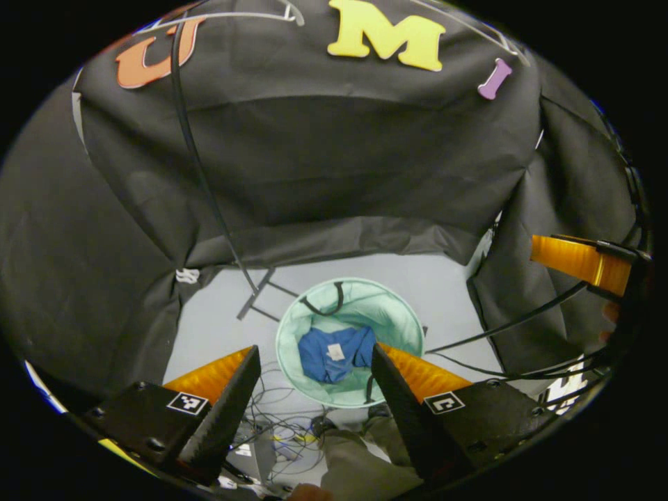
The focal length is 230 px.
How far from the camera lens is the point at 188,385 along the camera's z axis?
7.4 cm

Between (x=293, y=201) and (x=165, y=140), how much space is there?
0.501 metres

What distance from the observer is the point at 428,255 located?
1.132 meters

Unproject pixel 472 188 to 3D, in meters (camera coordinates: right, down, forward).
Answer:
(0.537, -0.274, 0.710)

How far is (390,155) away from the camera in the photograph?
62.1 cm

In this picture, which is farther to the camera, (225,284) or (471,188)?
(225,284)

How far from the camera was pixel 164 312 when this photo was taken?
89.4cm

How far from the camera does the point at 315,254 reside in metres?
1.054

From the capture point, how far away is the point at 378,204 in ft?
2.680

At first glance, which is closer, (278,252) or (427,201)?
(427,201)

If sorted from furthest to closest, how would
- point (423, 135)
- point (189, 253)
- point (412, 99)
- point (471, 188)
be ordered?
1. point (189, 253)
2. point (471, 188)
3. point (423, 135)
4. point (412, 99)

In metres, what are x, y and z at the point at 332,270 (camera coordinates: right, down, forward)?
(-0.005, 0.111, 1.090)

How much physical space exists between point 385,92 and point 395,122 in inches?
4.34

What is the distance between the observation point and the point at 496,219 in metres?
0.835

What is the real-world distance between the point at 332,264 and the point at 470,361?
89.4cm

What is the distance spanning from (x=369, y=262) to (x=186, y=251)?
908 millimetres

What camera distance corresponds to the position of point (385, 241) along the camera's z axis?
104.8 cm

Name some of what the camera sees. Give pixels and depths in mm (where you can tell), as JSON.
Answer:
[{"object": "pale green laundry hamper", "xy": [394, 316]}, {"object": "pale hanger", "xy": [238, 15]}, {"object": "dark stand", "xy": [257, 291], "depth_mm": 1008}, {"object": "floor", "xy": [432, 285], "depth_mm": 1039}, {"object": "blue clothes", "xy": [331, 353]}]
